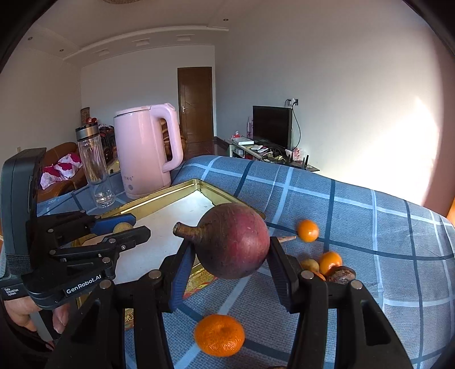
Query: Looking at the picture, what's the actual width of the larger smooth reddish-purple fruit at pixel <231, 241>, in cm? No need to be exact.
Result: 4 centimetres
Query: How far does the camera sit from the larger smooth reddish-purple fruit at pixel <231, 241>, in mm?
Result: 89 millimetres
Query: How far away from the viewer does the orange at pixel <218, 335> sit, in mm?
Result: 118 millimetres
